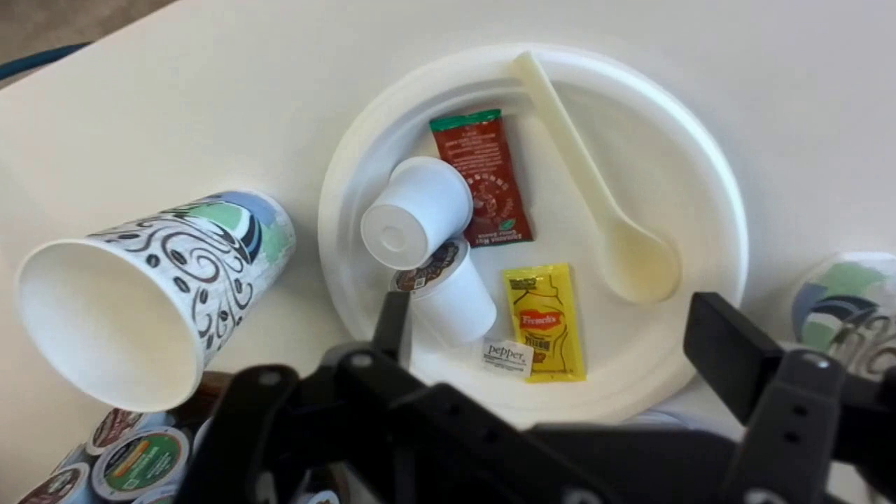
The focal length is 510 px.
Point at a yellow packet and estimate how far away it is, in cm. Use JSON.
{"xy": [546, 319], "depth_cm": 30.5}
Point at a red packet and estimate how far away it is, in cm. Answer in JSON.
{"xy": [487, 181], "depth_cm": 27.3}
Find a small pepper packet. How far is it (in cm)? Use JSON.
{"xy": [507, 358], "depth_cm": 32.1}
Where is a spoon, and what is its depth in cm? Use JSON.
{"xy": [587, 175], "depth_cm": 25.7}
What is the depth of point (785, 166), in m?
0.25
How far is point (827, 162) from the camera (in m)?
0.24
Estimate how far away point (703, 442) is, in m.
0.09
